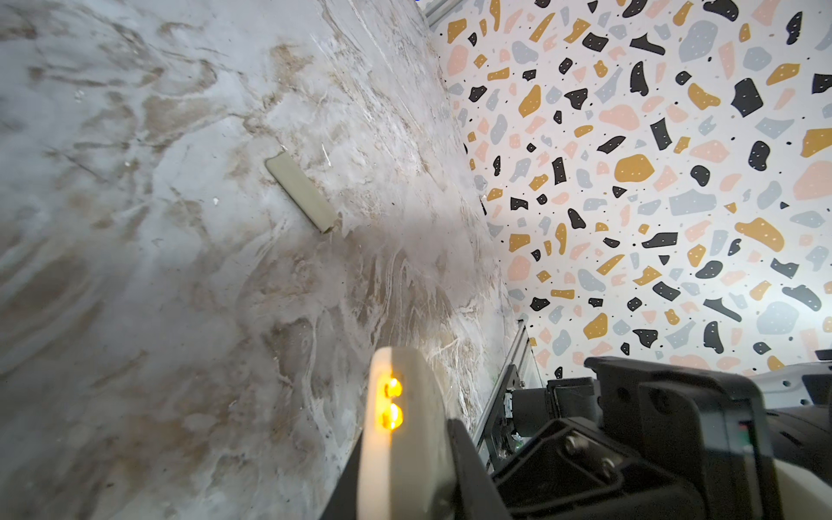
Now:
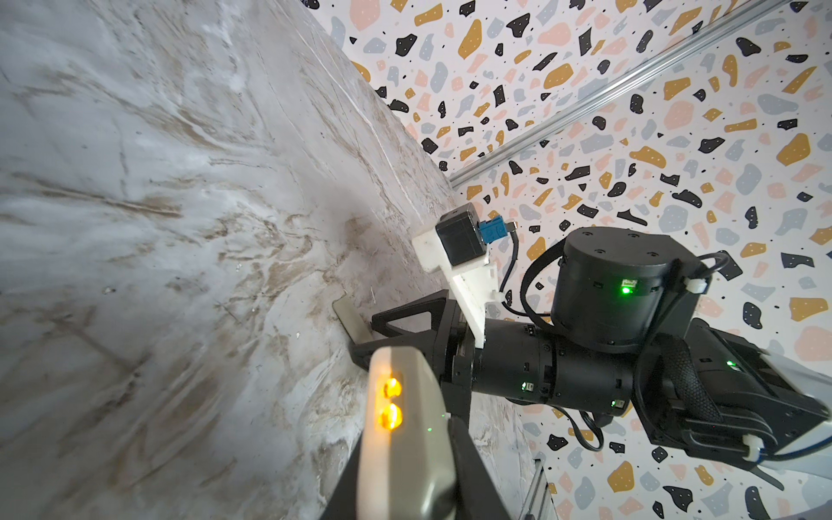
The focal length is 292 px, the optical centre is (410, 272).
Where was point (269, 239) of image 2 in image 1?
[132, 57]
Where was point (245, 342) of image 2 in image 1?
[124, 208]
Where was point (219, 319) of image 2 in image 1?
[61, 173]
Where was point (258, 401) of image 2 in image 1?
[165, 283]
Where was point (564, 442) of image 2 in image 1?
[546, 302]
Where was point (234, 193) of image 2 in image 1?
out of view
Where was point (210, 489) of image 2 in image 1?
[111, 389]
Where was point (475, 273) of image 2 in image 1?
moved
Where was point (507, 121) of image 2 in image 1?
out of view
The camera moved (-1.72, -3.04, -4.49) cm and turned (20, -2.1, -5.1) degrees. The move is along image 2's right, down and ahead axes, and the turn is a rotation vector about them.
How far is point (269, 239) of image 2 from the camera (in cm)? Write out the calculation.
In image 1: (132, 57)
Lens distortion: small, but non-square pixels can throw off triangulation
Estimated depth ≈ 21.8 cm
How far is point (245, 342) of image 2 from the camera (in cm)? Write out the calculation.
In image 1: (124, 208)
Lens distortion: small
Without the rotation = (124, 208) rotated by (-20, 2.1, 5.1) degrees = (154, 288)
Disparity in x = 154 − 245 = -91 px
Pixels from centre = 154 − 410 = -256 px
Depth = (focal length × move right − pixels from centre × move ahead) ÷ disparity = (292 × (-1.72) − (-256) × (-4.49)) ÷ (-91) = (-502.24 − 1149.44) ÷ (-91) = -1651.68 ÷ (-91) = 18.2 cm
